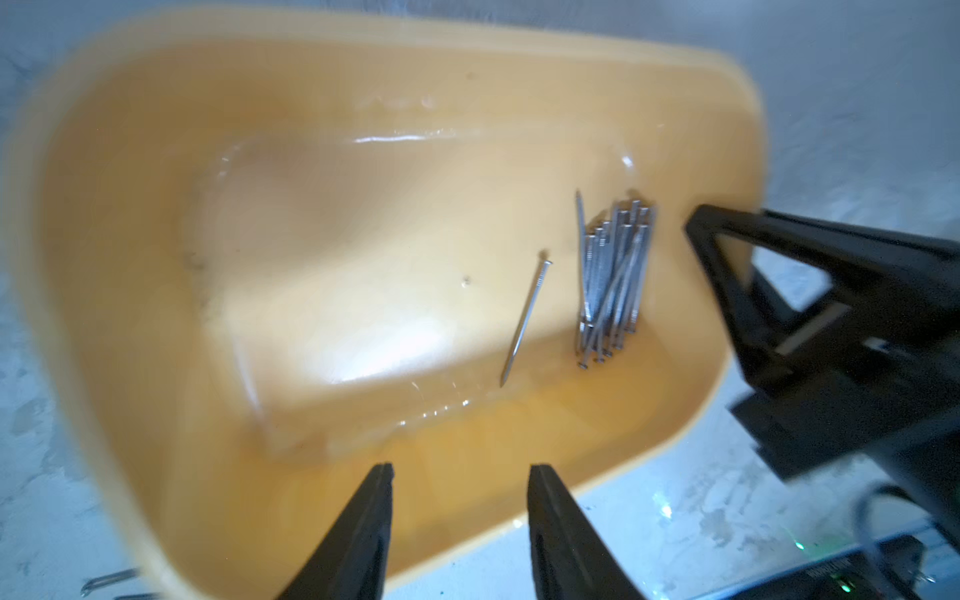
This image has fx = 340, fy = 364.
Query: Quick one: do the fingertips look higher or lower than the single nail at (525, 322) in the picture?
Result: lower
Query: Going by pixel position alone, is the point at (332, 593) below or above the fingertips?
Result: below
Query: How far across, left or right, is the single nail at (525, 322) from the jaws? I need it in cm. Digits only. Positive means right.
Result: 3.5
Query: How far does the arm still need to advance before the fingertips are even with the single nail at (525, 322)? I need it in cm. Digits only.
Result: 11.2
